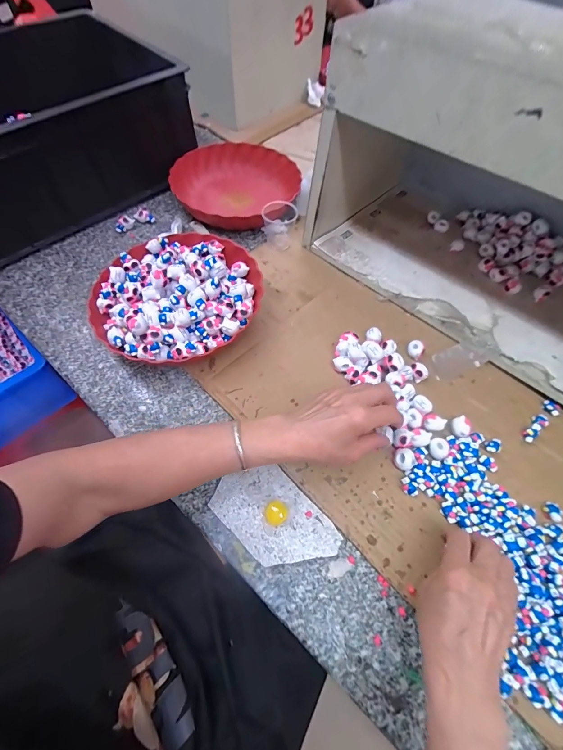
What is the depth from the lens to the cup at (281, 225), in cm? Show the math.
Edge pixels: (280, 200), (280, 250)
Physical span across the line of sight ≈ 8.8 cm
Span in the image = 250 − 200 = 50 px
Focal length ≈ 320 px
Depth = focal length × physical span / span in the image = 320 × 8.8 / 50 = 56.3 cm
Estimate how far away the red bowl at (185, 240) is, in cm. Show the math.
Edge pixels: (87, 300), (261, 300)
Physical span across the line of sight ≈ 25.7 cm
Span in the image = 261 − 87 = 174 px
Depth = focal length × physical span / span in the image = 320 × 25.7 / 174 = 47.3 cm
